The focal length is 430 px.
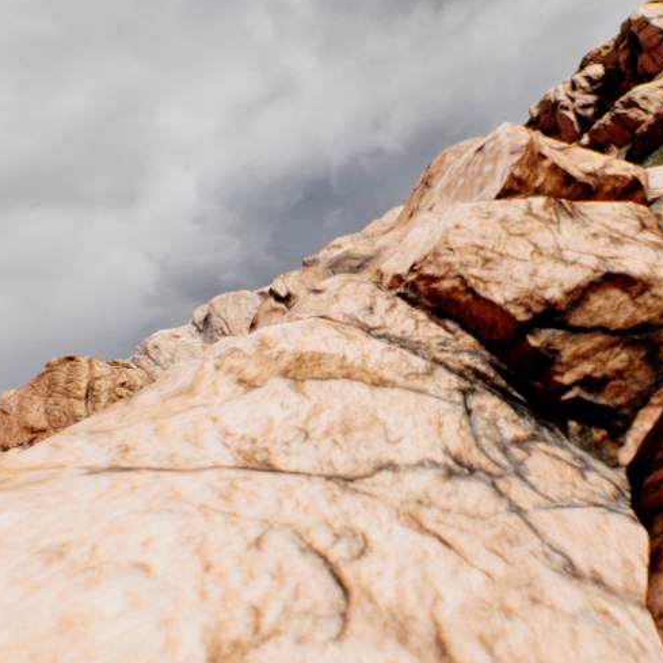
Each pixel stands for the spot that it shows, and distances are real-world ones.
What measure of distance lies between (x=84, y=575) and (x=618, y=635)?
7.25 m

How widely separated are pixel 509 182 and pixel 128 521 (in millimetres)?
16280

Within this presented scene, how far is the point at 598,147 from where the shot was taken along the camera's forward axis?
66.3m

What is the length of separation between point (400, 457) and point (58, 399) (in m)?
64.1

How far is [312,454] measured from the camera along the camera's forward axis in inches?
344

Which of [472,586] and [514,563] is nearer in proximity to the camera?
[472,586]

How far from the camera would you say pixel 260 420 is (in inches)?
369

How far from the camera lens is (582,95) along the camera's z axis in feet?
241

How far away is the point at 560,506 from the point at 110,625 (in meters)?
8.68

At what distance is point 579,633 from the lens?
6.10 metres

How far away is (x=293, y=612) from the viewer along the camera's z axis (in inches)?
206

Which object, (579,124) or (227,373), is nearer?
(227,373)

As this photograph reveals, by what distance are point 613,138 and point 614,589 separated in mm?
74330

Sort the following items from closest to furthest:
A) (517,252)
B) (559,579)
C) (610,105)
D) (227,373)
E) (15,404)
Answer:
(559,579) → (227,373) → (517,252) → (15,404) → (610,105)

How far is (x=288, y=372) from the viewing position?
10620 mm

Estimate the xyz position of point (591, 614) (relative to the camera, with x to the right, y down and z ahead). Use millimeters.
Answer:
(3927, 4288, 6462)

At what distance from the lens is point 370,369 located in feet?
37.5

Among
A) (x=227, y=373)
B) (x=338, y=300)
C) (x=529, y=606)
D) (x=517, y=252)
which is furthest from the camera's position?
(x=338, y=300)

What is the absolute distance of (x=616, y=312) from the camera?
1204 cm

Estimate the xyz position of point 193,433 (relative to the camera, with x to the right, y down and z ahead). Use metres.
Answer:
(-2.80, 2.06, 8.73)

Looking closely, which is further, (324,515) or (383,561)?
(324,515)

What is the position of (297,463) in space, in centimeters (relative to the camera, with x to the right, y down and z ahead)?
(-66, 255, 833)

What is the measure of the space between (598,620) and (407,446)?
14.1ft
